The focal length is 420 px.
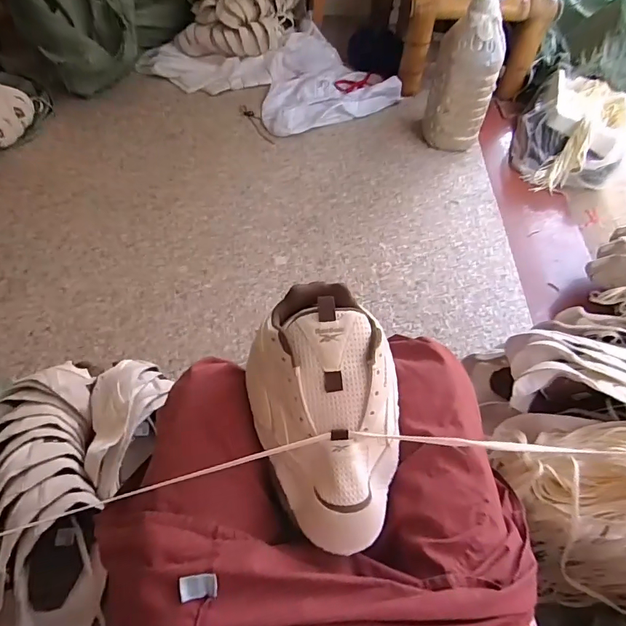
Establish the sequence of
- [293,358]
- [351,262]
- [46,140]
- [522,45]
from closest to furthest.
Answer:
[293,358], [351,262], [46,140], [522,45]

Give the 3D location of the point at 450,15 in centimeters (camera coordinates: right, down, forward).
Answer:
(44.9, -97.4, 135.8)

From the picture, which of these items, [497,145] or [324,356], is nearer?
[324,356]

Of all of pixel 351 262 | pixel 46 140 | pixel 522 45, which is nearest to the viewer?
pixel 351 262

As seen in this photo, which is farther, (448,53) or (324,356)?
(448,53)

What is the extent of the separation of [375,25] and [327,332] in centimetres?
170.4

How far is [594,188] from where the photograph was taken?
1.342m

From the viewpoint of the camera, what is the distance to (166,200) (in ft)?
3.991

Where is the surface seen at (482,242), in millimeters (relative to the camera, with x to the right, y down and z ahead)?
(481, -201, 1183)

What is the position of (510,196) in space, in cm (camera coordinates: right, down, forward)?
(62.2, -36.5, 131.2)

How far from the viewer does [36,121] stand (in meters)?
1.385

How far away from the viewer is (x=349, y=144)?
1406 millimetres

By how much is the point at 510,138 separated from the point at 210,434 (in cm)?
152.7

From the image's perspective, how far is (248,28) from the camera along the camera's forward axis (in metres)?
1.563

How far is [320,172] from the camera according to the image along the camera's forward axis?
1.308 metres

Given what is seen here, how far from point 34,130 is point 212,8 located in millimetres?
780

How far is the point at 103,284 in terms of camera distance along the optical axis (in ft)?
3.378

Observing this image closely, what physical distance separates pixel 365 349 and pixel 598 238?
1240 millimetres

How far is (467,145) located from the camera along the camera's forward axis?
54.92 inches

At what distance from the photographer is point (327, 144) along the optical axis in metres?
1.394

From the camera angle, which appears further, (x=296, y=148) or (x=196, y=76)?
(x=196, y=76)

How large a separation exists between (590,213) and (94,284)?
147.7 centimetres

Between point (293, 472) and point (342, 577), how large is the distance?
0.305 ft
